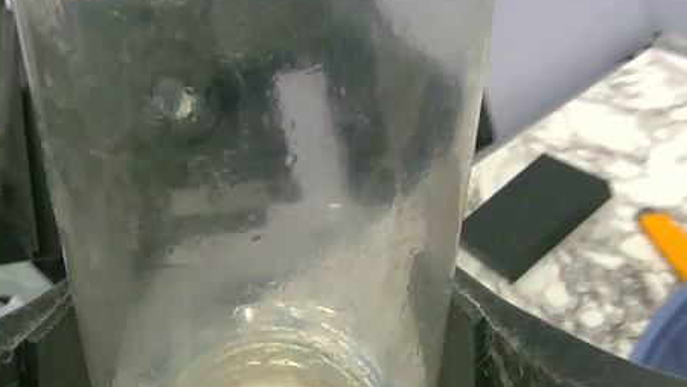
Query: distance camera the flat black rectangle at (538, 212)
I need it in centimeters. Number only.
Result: 68.3
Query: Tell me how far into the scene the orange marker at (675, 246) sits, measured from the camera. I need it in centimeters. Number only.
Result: 57.6
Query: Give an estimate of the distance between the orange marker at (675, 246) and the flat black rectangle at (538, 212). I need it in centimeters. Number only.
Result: 14.4
